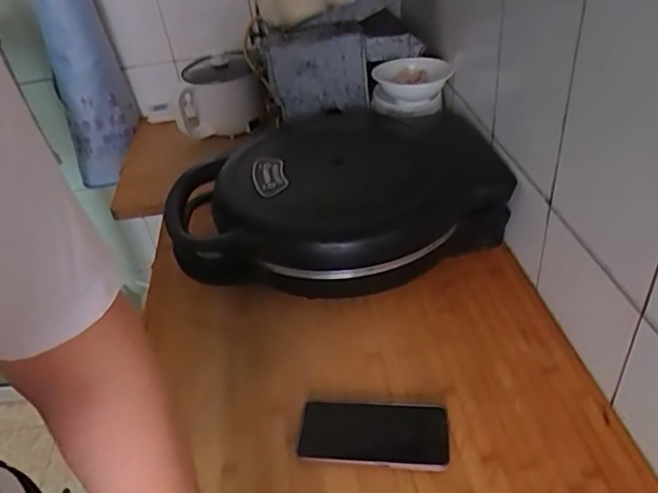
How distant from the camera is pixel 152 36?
1.18 m

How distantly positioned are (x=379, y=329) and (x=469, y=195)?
23.0cm

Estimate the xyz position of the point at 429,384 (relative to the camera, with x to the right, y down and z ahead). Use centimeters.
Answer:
(12.0, 16.5, 66.1)

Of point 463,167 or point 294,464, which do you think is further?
point 463,167

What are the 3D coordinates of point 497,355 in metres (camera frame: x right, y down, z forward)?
(0.209, 0.135, 0.686)

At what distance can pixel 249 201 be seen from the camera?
76.5cm

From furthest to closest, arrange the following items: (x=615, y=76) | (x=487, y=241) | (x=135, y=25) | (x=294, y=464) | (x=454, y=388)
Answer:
(x=135, y=25) → (x=487, y=241) → (x=615, y=76) → (x=454, y=388) → (x=294, y=464)

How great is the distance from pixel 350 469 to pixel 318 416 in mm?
73

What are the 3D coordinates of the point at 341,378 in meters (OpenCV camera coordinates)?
(0.016, 0.160, 0.668)

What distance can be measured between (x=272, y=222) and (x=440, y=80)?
379 mm

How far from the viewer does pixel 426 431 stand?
0.60 m

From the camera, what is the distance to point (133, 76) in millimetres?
1206

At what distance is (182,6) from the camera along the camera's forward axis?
1152 mm

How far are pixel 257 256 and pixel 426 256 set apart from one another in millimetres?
221

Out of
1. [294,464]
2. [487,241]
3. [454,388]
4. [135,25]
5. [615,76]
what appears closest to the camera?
[294,464]

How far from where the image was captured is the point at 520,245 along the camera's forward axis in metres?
0.81

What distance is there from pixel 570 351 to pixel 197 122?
84.1 cm

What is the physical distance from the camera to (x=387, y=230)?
29.18 inches

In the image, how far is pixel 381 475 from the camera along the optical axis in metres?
0.57

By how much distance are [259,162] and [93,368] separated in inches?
20.75

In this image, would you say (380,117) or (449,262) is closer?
(449,262)

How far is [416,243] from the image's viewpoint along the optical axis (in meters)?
0.70
